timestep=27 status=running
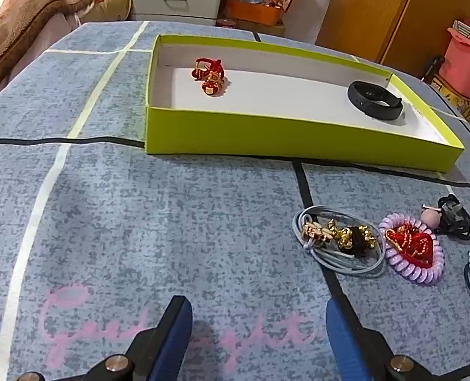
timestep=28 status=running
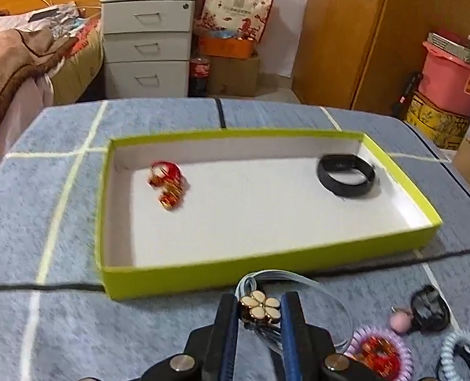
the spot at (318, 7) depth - 1.37 metres
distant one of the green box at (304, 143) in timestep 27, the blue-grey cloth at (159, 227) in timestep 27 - The green box
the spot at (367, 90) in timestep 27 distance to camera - 0.31 metres
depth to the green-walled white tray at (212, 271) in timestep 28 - 0.19 metres
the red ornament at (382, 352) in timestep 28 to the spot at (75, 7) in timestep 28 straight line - 1.74 metres
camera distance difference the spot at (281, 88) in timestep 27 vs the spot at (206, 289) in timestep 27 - 0.16 metres
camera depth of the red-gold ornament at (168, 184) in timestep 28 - 0.26 metres
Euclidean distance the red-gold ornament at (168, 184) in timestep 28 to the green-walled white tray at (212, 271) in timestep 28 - 0.10 metres
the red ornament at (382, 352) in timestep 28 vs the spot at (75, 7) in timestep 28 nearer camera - The red ornament at (382, 352) in timestep 28
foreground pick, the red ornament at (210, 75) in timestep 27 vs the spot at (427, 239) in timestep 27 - The spot at (427, 239) in timestep 27
